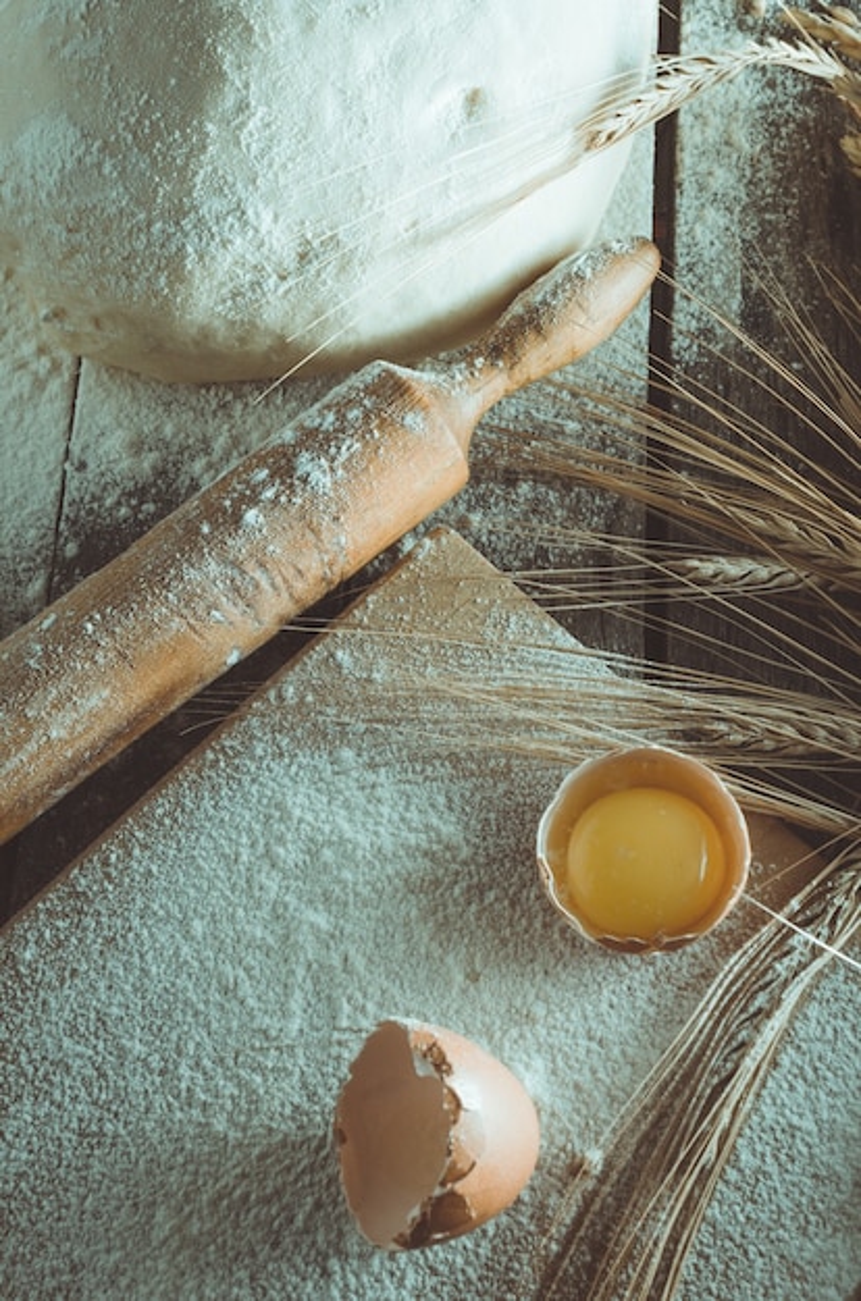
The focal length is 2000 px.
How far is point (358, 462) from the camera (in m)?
0.418
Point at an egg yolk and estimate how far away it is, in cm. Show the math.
Pixel: (643, 863)
Endpoints: (566, 884), (722, 844)
Span in the image = sqrt((722 - 566)^2 + (884 - 844)^2) = 161 px
True span ≈ 3.3 cm
Depth = focal length * true span / span in the image = 2000 * 3.3 / 161 = 41.0 cm
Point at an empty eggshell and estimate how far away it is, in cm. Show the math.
Pixel: (431, 1135)
Endpoints: (429, 1243), (431, 1025)
Span in the image = sqrt((431 - 429)^2 + (1243 - 1025)^2) = 218 px
True span ≈ 4.2 cm
Depth = focal length * true span / span in the image = 2000 * 4.2 / 218 = 38.5 cm
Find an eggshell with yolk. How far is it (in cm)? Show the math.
Pixel: (635, 778)
Endpoints: (537, 834), (749, 840)
Span in the image = sqrt((749 - 537)^2 + (840 - 834)^2) = 212 px
True span ≈ 4.4 cm
Depth = focal length * true span / span in the image = 2000 * 4.4 / 212 = 41.5 cm
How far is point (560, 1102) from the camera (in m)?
0.419
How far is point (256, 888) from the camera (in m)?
0.430
